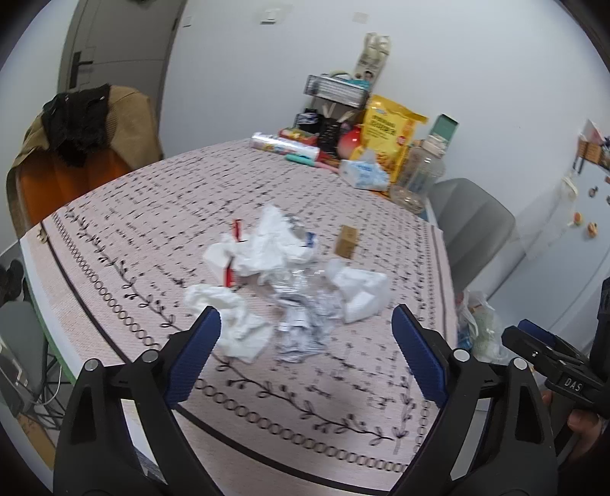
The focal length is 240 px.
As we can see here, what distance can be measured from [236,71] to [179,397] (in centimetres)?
148.5

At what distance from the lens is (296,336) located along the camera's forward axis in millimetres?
198

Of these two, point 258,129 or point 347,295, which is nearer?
point 347,295

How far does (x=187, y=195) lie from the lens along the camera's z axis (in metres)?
0.372

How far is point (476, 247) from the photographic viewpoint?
2.247ft

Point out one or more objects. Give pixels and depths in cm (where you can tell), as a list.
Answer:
- small brown box [347, 246]: 35.4 cm
- patterned tablecloth [126, 229]: 26.6 cm
- crushed silver foil wrapper [301, 321]: 19.8 cm
- red-and-white carton [229, 267]

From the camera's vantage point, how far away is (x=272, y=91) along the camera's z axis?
1.050 meters

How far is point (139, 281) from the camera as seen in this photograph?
219mm

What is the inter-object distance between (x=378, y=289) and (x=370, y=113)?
677mm

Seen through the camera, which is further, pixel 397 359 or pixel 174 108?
pixel 174 108

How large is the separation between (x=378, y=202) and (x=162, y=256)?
1.720 ft

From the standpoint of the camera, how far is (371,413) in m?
0.184

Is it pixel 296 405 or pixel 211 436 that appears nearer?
pixel 211 436

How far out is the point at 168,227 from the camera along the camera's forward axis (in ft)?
0.981

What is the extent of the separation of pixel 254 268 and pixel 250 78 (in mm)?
1279

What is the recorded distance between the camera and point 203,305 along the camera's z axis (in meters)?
0.188

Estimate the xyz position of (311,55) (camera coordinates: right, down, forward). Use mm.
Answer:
(36, -935, 882)

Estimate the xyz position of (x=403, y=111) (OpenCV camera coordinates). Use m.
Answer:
(0.333, -0.446, 0.645)
